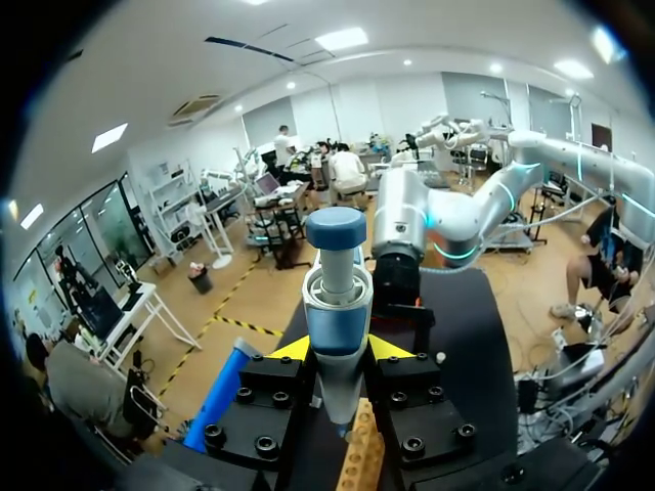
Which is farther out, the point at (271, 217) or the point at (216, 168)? point at (216, 168)
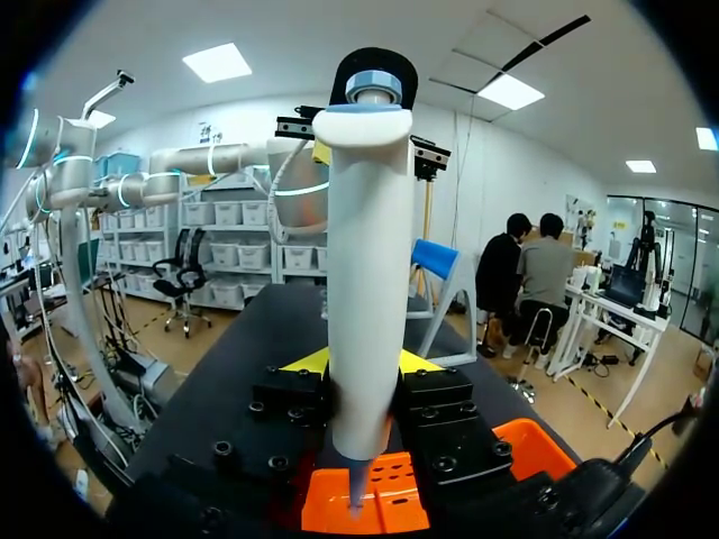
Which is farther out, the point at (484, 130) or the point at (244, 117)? point at (484, 130)
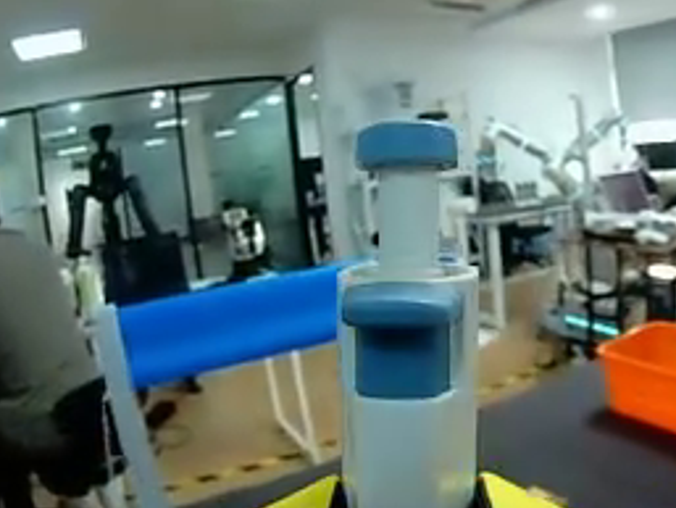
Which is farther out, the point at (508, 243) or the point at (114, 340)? point at (508, 243)
